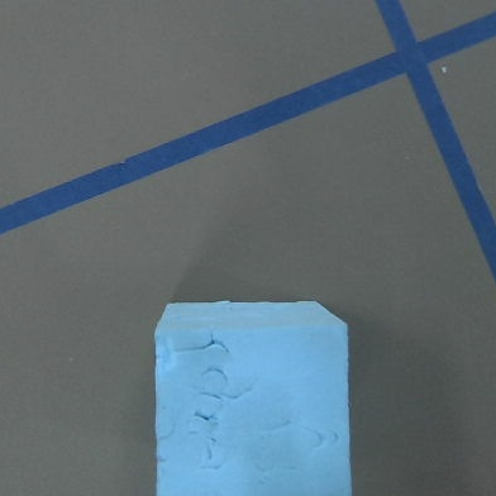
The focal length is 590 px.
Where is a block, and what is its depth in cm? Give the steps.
Pixel: (253, 403)
Edges: (156, 398), (348, 398)
Apparent size = 348 - 156 = 192 px
Physical size ~ 5.9 cm
Distance = focal length * physical size / apparent size = 590 * 5.9 / 192 = 18.1 cm
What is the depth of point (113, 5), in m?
0.246
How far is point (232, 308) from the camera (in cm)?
22.4
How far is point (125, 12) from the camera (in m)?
0.246
